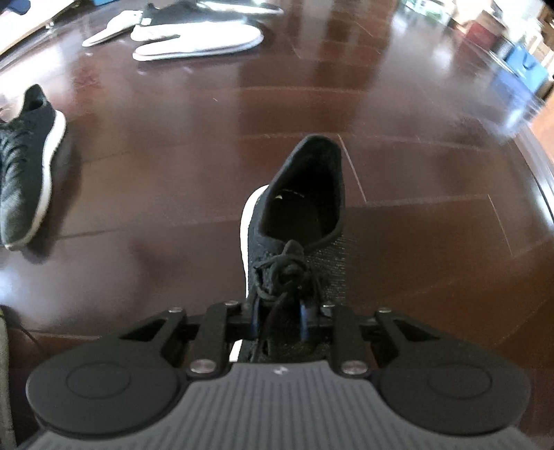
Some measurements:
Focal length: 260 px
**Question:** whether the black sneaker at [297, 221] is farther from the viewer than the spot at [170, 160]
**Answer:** no

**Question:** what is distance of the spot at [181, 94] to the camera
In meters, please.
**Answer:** 0.366

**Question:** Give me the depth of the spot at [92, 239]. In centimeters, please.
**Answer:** 25.5

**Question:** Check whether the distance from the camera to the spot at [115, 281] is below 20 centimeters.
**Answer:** no

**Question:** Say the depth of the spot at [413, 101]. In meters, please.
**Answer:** 0.450

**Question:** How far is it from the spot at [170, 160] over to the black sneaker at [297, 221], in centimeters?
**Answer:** 22.4

